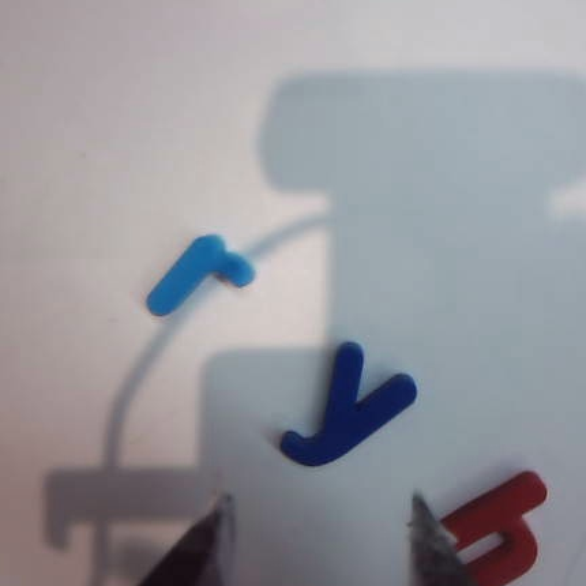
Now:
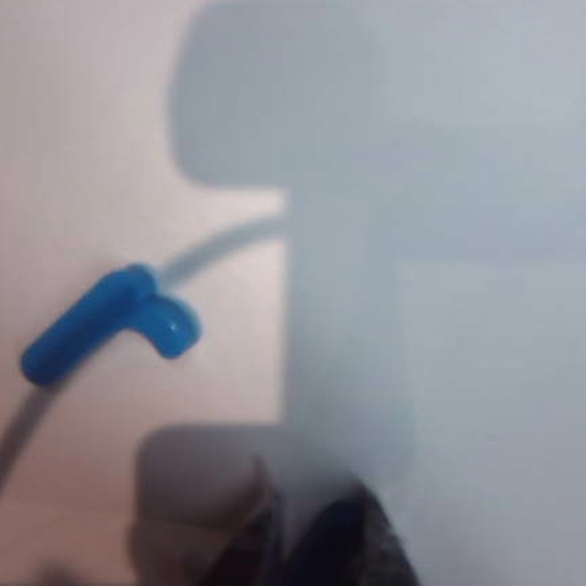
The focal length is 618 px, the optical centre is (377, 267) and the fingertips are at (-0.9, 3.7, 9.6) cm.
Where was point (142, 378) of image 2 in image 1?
[229, 316]
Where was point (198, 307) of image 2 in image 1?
[260, 266]
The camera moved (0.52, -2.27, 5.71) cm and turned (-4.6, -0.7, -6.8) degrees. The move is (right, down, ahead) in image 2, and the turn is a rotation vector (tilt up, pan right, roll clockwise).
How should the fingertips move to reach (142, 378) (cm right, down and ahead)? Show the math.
Match in image 1: (229, 316)
Lens distortion: small
Without the rotation = (229, 316) rotated by (4.6, 0.7, 6.8) degrees = (235, 249)
Disparity in y = 249 - 378 = -129 px
Pixels from centre = 249 - 267 = -18 px
Depth = (focal length * move down - pixels from centre * move ahead) / disparity = (618 * (-2.27) - (-18) * 5.71) / (-129) = (-1402.86 - (-102.78)) / (-129) = -1300.08 / (-129) = 10.1 cm
Right of the camera = (x - centre x) * depth / focal length = (142 - 377) * 10.1 / 618 = -3.8 cm
Down from the camera = (y - centre y) * depth / focal length = (378 - 267) * 10.1 / 618 = 1.8 cm
Offset = (right, down, depth) - fingertips = (-3.8, 1.8, 10.1) - (-0.9, 3.7, 9.6) = (-2.9, -1.9, 0.5) cm
Between the fingers? maybe
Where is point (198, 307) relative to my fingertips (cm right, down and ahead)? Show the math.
Match in image 1: (260, 266)
Lens distortion: small
Without the rotation = (260, 266) rotated by (4.6, 0.7, 6.8) degrees = (271, 203)
Disparity in y = 203 - 307 = -104 px
Pixels from centre = 203 - 267 = -64 px
Depth = (focal length * move down - pixels from centre * move ahead) / disparity = (618 * (-2.27) - (-64) * 5.71) / (-104) = (-1402.86 - (-365.44)) / (-104) = -1037.42 / (-104) = 10.0 cm
Right of the camera = (x - centre x) * depth / focal length = (198 - 377) * 10.0 / 618 = -2.9 cm
Down from the camera = (y - centre y) * depth / focal length = (307 - 267) * 10.0 / 618 = 0.6 cm
Offset = (right, down, depth) - fingertips = (-2.9, 0.6, 10.0) - (-0.9, 3.7, 9.6) = (-2.0, -3.1, 0.4) cm
Between the fingers? no
